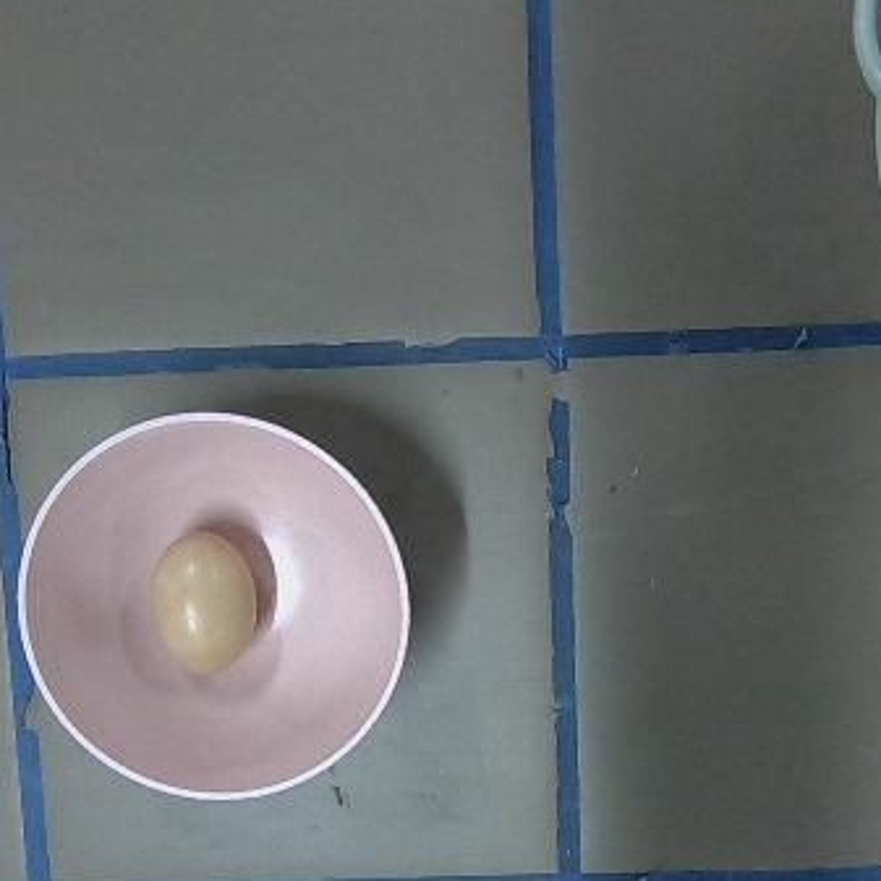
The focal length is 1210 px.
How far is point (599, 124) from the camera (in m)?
0.49
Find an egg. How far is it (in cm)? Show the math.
Location: (202, 581)
Edges: (205, 531), (205, 673)
Apparent size = 673 - 531 = 142 px
Physical size: about 5.7 cm
Depth = focal length * physical size / apparent size = 1210 * 5.7 / 142 = 48.6 cm
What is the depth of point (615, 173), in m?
0.50
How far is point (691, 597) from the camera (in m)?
0.52
